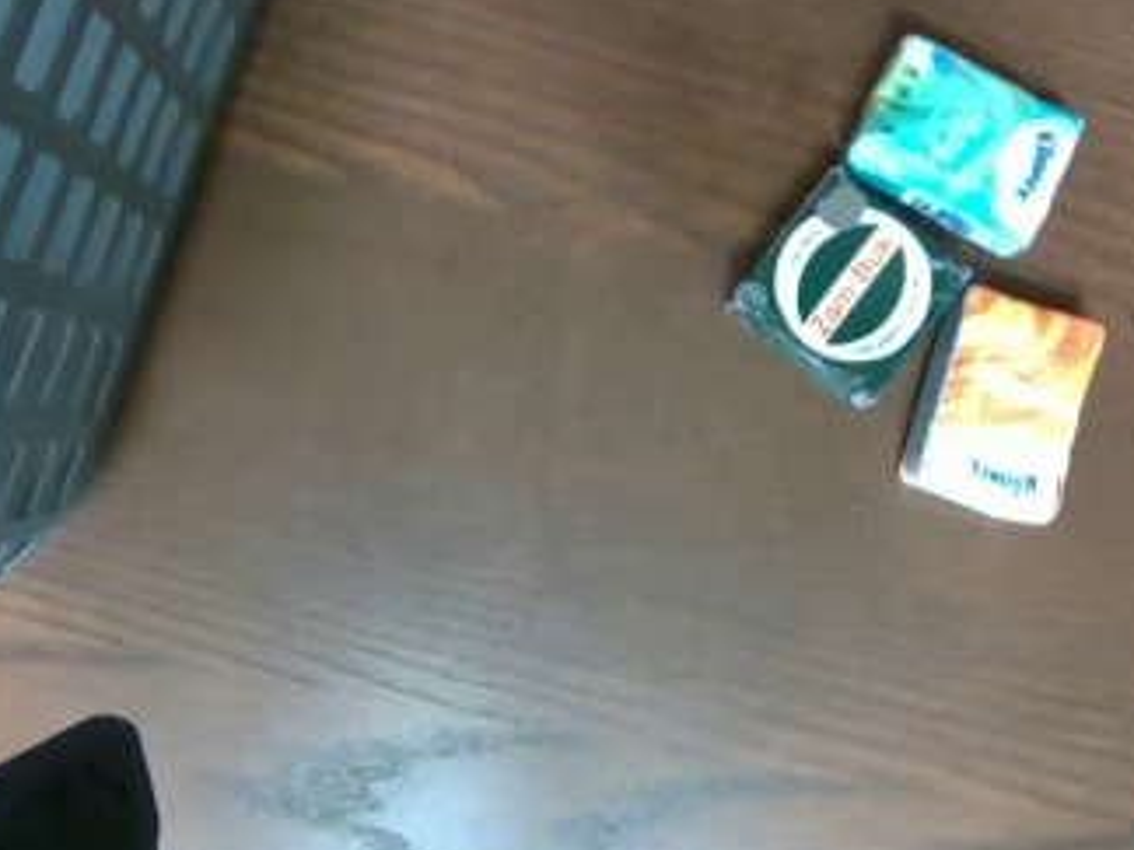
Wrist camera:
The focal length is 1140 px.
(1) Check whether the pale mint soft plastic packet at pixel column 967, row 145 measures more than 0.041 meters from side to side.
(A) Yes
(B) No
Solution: (A) Yes
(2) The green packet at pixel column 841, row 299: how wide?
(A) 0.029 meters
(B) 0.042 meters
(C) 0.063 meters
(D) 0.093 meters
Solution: (C) 0.063 meters
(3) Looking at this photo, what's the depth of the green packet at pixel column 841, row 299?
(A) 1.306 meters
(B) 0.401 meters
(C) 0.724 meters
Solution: (B) 0.401 meters
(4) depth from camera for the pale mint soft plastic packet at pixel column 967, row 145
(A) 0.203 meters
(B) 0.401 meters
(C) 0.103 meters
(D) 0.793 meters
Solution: (B) 0.401 meters
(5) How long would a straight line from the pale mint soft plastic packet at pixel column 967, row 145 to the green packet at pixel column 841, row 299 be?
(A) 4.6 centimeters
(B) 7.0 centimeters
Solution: (B) 7.0 centimeters
